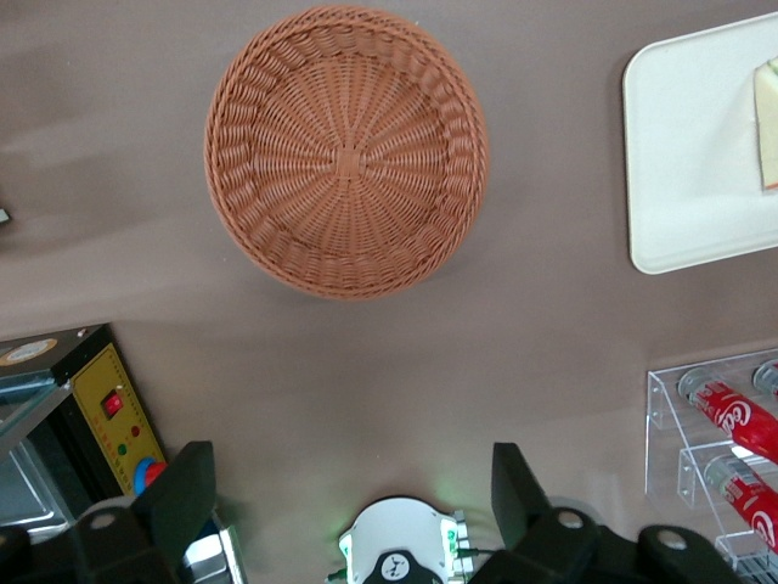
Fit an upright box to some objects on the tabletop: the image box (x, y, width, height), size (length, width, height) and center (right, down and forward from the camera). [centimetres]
1. round wicker basket: [204, 6, 285, 293]; [28.2, 27.9, 6.1]; [-4.3, -13.8, 51.3] cm

